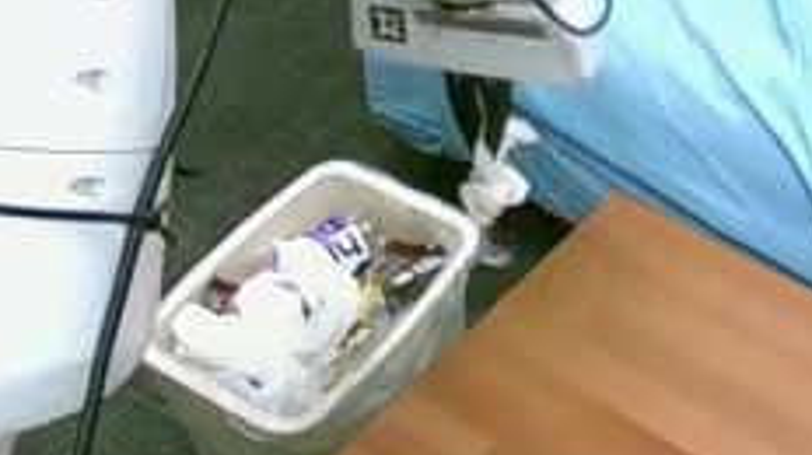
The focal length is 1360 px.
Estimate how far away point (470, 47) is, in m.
1.051
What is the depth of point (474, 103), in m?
1.094
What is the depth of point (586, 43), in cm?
101.7
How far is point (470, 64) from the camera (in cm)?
106.2
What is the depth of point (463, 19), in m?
1.040
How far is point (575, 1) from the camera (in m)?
1.001
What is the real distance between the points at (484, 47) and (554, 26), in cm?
6.9
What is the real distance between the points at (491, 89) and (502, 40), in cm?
5.4
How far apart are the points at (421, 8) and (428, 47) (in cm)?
3.2
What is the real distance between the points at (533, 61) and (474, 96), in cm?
7.7
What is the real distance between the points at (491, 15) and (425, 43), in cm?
6.8
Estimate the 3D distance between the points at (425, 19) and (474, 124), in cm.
10.0
